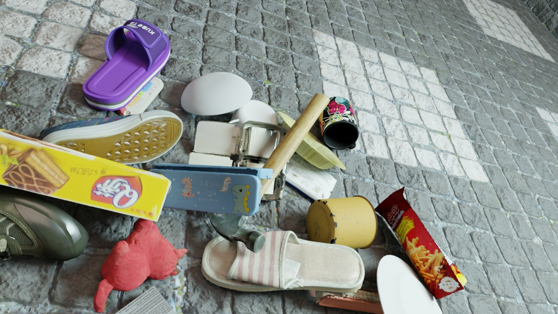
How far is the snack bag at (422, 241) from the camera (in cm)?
77.4
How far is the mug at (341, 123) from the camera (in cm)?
94.0
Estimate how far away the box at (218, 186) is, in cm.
65.4
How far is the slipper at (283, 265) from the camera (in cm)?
63.5
